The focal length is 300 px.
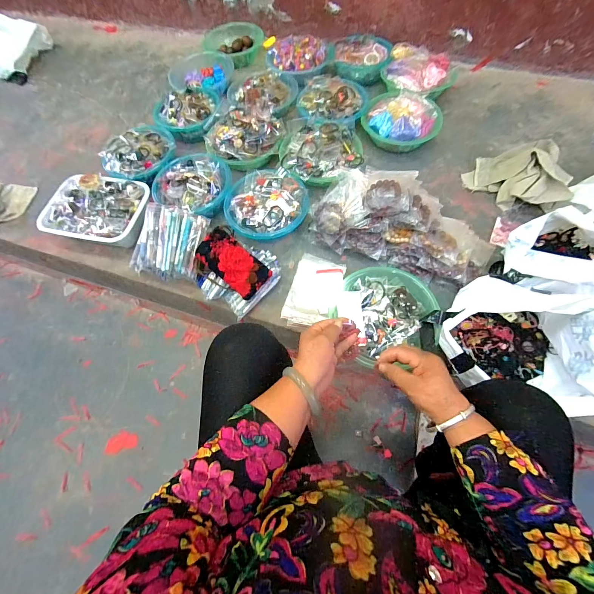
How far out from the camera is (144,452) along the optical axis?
811 millimetres

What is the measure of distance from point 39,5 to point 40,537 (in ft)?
7.686

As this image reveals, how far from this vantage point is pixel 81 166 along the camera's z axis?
1015 mm

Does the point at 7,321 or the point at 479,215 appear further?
the point at 7,321

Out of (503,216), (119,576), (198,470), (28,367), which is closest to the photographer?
(119,576)

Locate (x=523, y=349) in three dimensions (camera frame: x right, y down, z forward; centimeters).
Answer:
(48.3, 11.1, 62.9)

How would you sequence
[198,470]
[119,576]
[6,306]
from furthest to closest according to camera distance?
1. [6,306]
2. [198,470]
3. [119,576]

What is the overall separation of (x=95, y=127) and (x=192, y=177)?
0.596m

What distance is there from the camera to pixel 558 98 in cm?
100.0

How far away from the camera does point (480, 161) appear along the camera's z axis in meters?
0.891

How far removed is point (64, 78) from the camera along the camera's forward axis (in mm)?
1241

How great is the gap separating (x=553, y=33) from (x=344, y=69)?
0.712 metres

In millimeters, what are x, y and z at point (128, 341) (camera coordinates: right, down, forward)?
(-542, 144, 951)

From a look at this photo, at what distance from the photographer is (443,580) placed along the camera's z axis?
8.25 inches

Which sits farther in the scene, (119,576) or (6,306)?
(6,306)

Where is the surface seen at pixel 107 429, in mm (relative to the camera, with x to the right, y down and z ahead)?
(-542, 379, 845)

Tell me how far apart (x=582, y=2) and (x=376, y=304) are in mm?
1218

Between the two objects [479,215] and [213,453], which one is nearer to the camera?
[213,453]

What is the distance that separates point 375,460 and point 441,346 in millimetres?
358

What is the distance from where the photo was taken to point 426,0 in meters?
1.043

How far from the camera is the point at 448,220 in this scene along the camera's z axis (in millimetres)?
772

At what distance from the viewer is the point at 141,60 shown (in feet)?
4.187

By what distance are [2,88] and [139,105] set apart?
670mm
